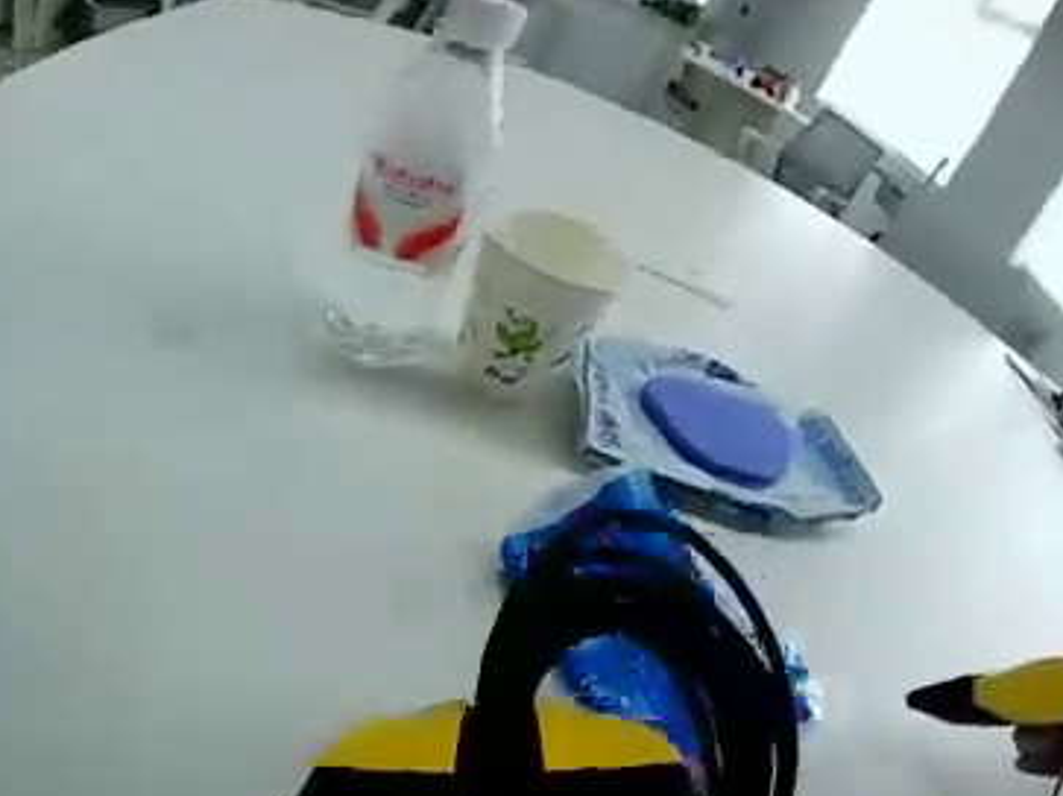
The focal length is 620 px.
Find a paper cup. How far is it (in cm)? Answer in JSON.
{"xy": [549, 276], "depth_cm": 25.6}
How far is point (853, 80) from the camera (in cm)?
313.6
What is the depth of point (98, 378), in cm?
23.5
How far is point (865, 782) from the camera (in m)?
0.23
